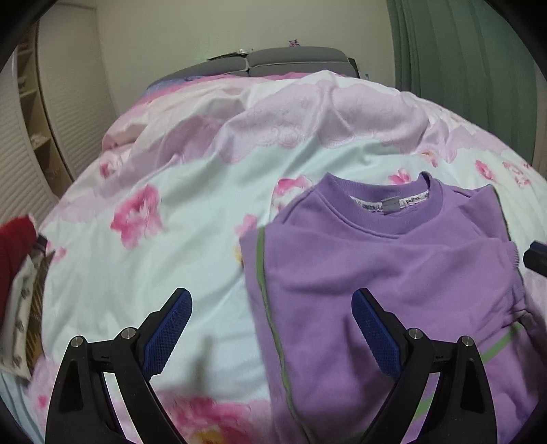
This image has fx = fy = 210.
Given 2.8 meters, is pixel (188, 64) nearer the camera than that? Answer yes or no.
yes
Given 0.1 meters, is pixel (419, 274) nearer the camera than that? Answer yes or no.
no
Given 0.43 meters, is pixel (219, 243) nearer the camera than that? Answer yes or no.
yes
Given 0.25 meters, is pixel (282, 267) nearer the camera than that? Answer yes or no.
yes
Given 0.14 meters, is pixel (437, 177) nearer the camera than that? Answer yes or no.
no
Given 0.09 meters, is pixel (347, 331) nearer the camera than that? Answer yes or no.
no
